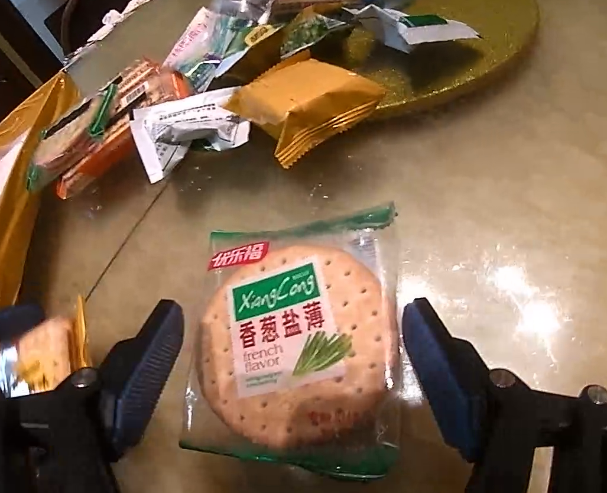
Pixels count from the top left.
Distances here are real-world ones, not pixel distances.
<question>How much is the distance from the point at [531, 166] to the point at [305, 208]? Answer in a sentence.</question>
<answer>The vector from the point at [531, 166] to the point at [305, 208] has a length of 0.131 meters.</answer>
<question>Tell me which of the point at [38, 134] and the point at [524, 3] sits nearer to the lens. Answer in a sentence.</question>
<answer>Of the point at [524, 3] and the point at [38, 134], the one nearer the lens is the point at [524, 3].</answer>
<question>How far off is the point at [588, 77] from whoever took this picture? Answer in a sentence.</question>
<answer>The camera is separated from the point at [588, 77] by 0.173 meters.</answer>
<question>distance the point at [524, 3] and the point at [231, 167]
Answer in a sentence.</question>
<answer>The estimated distance from the point at [231, 167] to the point at [524, 3] is 0.268 meters.</answer>
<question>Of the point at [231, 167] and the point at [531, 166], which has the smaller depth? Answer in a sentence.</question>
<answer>From the camera's viewpoint, the closer of the point at [231, 167] and the point at [531, 166] is the point at [531, 166].</answer>
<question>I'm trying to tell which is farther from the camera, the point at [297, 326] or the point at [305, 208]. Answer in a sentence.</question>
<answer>Checking the point at [297, 326] against the point at [305, 208], the farther from the camera turns out to be the point at [305, 208].</answer>
